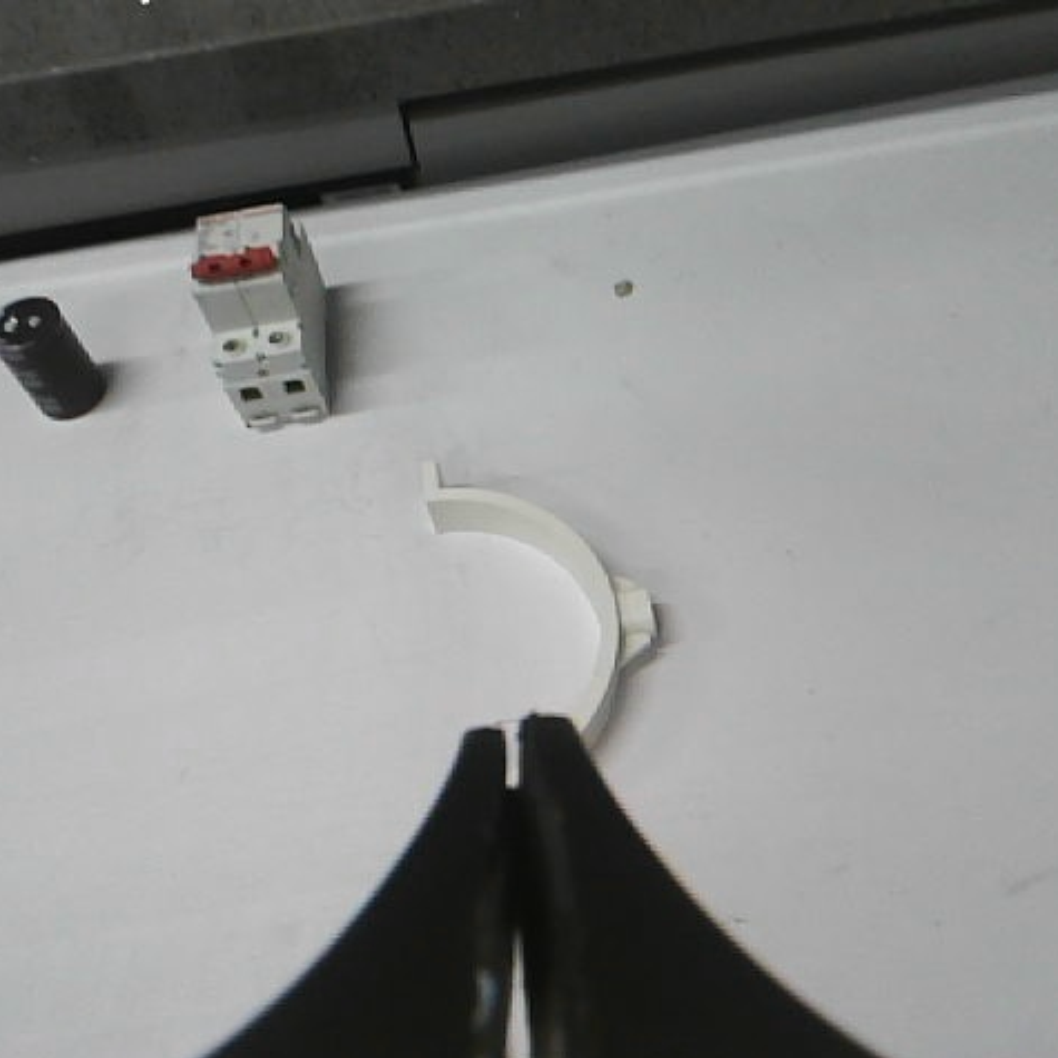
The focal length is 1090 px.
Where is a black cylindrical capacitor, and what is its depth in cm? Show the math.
Pixel: (32, 335)
Endpoints: (19, 379), (74, 338)
Size in the image = √((74 − 19)² + (379 − 338)²) = 69 px
Real size ≈ 2.7 cm
Depth = focal length × real size / size in the image = 1090 × 2.7 / 69 = 42.7 cm
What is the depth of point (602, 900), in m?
0.08
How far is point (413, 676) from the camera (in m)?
0.38
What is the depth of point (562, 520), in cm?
41.1
